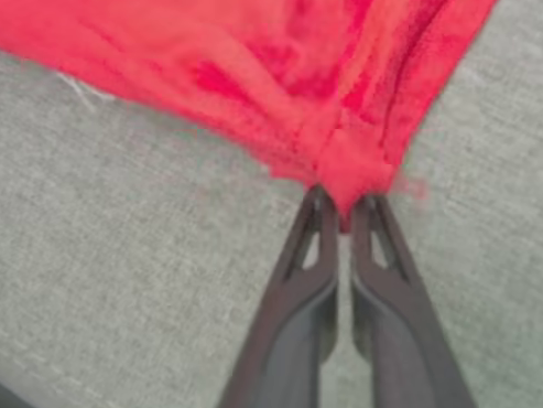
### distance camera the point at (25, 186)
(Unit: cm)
That's 15.2 cm.

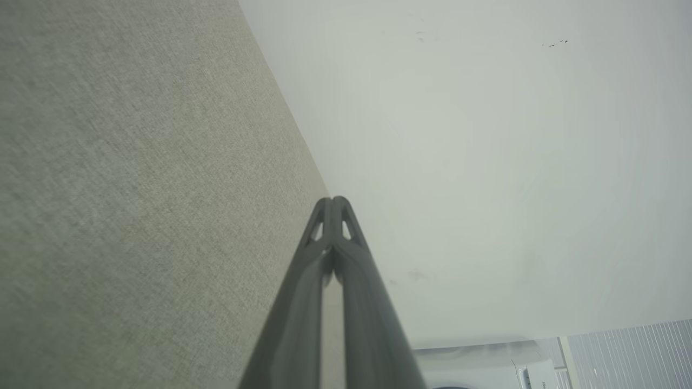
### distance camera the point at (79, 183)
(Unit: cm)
That's 12.4 cm.

